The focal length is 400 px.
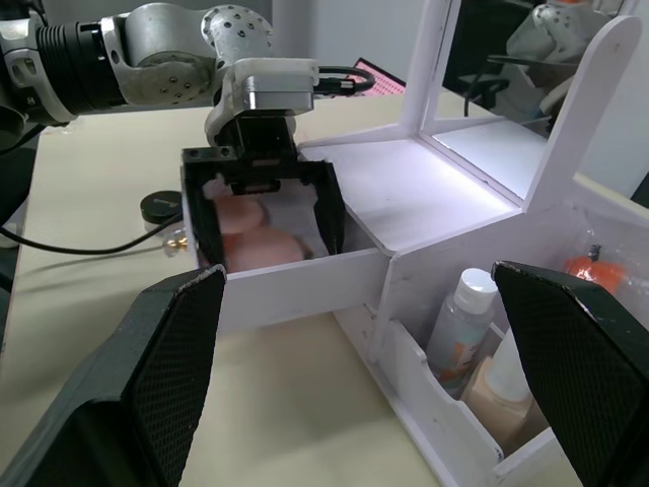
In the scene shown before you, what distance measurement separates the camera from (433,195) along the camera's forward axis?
0.987 ft

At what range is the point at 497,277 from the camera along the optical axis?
10.2 centimetres

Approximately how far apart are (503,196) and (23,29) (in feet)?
1.123

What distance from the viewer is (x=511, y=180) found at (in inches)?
12.19

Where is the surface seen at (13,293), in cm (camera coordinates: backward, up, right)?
(-34.5, -4.8, -27.6)

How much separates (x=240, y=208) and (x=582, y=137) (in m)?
0.235

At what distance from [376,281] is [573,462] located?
0.645 ft

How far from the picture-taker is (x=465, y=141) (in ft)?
1.261

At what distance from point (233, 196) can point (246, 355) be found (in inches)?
4.89

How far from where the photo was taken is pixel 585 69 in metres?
0.222

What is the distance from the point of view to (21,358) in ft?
0.971

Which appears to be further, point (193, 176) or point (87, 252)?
point (87, 252)

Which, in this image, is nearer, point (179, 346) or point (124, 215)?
point (179, 346)

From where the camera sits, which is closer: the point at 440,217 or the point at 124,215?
the point at 440,217

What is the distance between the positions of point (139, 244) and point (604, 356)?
0.419m

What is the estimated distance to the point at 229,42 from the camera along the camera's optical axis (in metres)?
0.270

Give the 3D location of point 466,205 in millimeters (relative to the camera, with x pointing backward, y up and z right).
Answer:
(-291, 25, 102)

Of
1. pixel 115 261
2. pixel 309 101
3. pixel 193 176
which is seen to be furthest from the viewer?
pixel 115 261

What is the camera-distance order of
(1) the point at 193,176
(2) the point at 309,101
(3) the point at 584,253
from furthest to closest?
(3) the point at 584,253, (1) the point at 193,176, (2) the point at 309,101

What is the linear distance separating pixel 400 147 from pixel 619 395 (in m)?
0.329

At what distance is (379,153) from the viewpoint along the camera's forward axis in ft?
1.170

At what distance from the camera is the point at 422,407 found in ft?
0.832

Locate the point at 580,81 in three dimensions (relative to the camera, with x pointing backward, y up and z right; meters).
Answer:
(-0.227, 0.091, 0.146)
